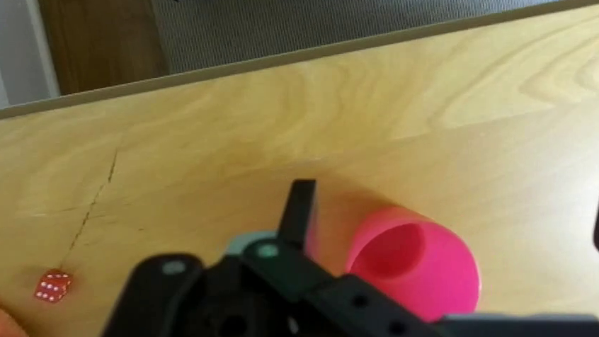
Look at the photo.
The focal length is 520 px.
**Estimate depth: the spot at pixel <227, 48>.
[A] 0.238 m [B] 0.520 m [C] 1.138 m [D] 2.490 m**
[C] 1.138 m

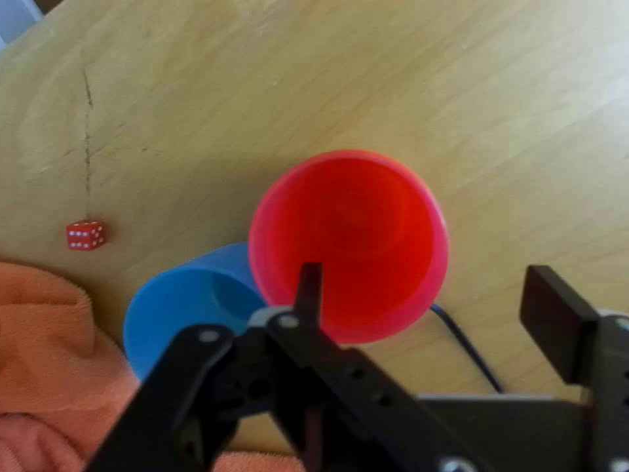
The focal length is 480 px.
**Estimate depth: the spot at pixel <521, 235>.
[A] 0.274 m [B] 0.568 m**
[A] 0.274 m

